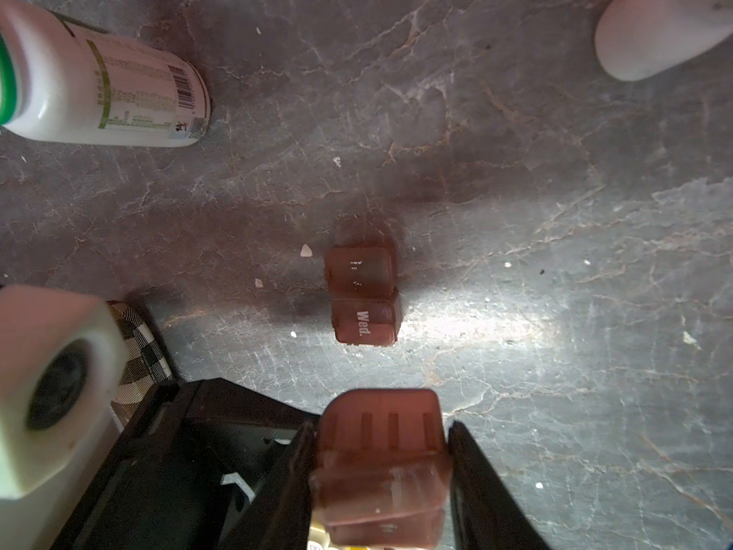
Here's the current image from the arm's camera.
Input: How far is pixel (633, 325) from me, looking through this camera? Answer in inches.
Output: Roughly 6.3 in.
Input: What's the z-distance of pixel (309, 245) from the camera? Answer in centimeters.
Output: Roughly 20.7 cm.
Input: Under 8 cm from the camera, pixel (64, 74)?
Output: Nope.
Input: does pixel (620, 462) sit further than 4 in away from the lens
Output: Yep.
